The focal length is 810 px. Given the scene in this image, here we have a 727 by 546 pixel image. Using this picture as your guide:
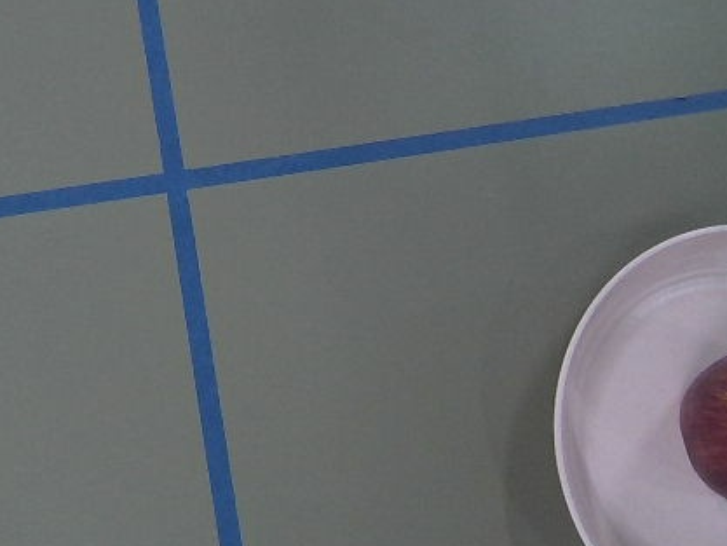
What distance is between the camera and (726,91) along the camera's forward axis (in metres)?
0.436

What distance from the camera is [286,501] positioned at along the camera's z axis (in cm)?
37.7

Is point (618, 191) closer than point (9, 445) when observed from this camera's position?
No

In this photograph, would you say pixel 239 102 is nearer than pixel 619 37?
Yes

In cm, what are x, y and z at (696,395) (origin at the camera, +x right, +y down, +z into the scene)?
(15.1, 5.5, 36.9)

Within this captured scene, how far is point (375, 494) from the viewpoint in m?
0.382

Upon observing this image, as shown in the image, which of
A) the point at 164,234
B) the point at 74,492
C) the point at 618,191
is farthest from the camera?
the point at 618,191

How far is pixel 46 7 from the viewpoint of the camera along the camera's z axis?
403 mm

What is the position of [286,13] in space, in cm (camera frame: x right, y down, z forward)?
(-3.9, -13.4, 41.6)

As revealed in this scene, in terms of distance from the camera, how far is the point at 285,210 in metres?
0.400

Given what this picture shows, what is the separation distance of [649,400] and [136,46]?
30.9 centimetres

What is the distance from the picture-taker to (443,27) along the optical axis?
1.393 feet

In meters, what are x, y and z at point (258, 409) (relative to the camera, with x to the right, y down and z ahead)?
(-0.050, 0.065, 0.383)

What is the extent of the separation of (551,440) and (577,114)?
16.8 centimetres

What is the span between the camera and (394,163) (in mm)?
410

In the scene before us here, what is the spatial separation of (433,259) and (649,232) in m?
0.114

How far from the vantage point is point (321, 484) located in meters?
0.380

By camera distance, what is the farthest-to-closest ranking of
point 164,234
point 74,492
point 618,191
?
point 618,191 → point 164,234 → point 74,492

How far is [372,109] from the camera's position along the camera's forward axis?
0.413m

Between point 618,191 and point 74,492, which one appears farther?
point 618,191

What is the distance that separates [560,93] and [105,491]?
30.0cm

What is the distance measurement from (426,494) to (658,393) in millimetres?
124

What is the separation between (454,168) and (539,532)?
7.21 inches
